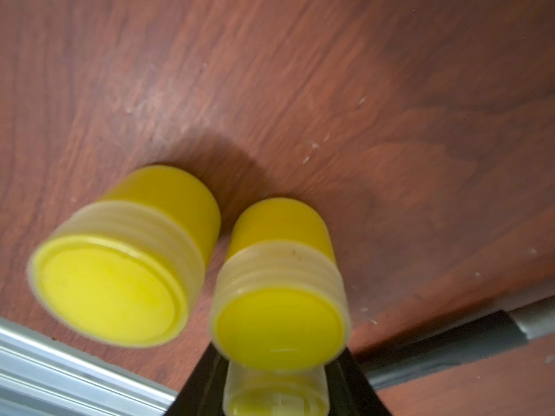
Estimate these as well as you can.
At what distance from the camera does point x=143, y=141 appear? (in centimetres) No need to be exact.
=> About 7 cm
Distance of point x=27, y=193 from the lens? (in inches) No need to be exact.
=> About 3 in
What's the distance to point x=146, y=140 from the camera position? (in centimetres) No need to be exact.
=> About 7 cm
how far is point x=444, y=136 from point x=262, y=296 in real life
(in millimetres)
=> About 63 mm
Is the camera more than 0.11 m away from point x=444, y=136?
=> No
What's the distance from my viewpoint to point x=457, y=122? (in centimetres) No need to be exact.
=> About 6 cm
